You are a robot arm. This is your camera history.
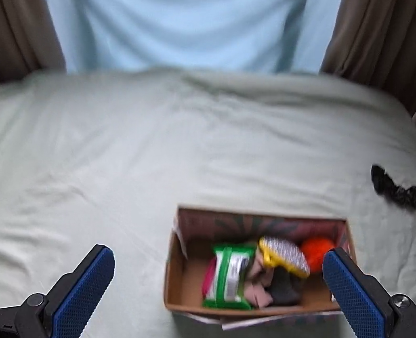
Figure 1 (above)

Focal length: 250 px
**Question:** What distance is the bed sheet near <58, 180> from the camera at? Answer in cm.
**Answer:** 52.1 cm

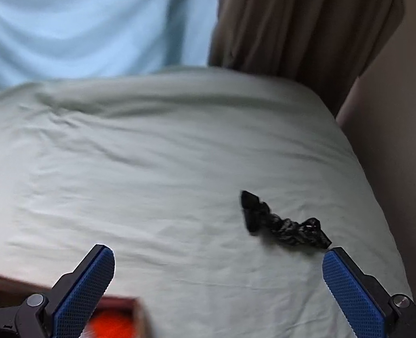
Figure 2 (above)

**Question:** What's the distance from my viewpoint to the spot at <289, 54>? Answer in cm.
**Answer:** 70.6 cm

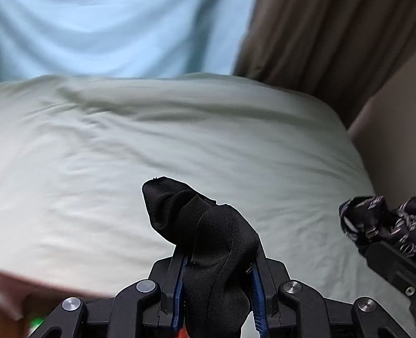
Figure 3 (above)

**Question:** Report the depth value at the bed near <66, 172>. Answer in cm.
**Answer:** 44.8 cm

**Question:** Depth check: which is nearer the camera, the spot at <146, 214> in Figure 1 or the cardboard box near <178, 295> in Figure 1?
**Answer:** the cardboard box near <178, 295> in Figure 1

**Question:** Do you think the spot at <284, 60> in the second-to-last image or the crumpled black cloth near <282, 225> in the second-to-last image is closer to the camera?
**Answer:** the crumpled black cloth near <282, 225> in the second-to-last image

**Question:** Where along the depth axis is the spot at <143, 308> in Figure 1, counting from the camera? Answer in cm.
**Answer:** 36.5 cm

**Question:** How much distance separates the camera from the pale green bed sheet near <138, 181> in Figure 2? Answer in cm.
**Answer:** 45.9 cm

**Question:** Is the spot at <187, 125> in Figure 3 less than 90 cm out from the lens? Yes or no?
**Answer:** yes

